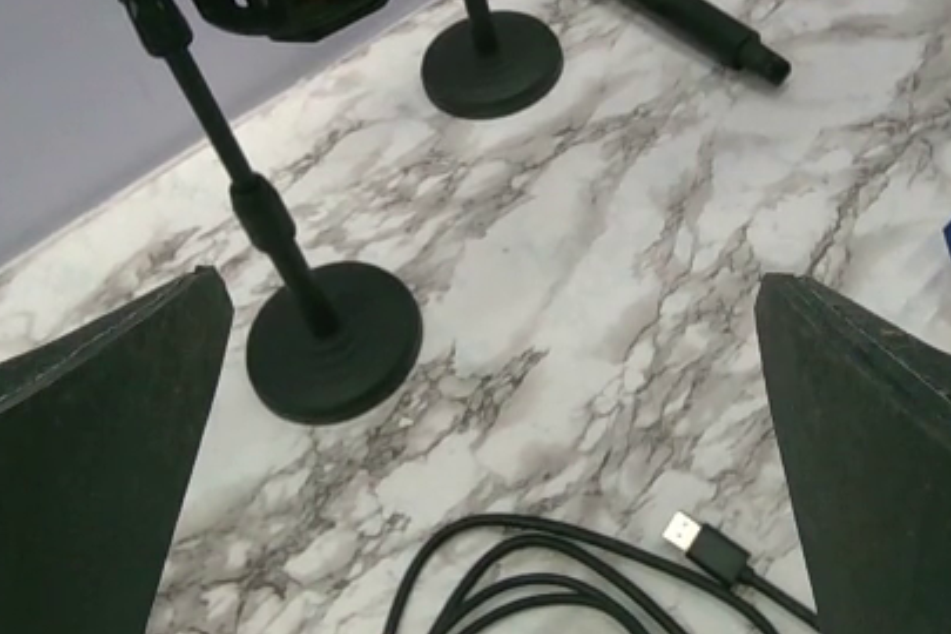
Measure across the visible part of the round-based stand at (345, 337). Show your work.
True span: about 10.6 cm
Edge pixels: (256, 391), (411, 298)
Span in the image = sqrt((411 - 256)^2 + (391 - 298)^2) = 181 px
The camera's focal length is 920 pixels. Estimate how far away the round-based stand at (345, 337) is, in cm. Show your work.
Distance = focal length * true span / span in the image = 920 * 10.6 / 181 = 53.9 cm
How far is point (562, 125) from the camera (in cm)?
66.7
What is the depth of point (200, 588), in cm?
48.5
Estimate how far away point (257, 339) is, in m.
0.564
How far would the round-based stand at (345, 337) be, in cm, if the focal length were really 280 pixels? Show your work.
Distance = focal length * true span / span in the image = 280 * 10.6 / 181 = 16.4 cm
